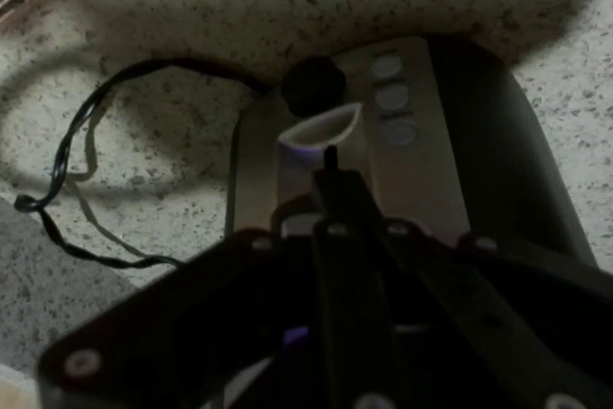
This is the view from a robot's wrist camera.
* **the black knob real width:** 2.8 centimetres.
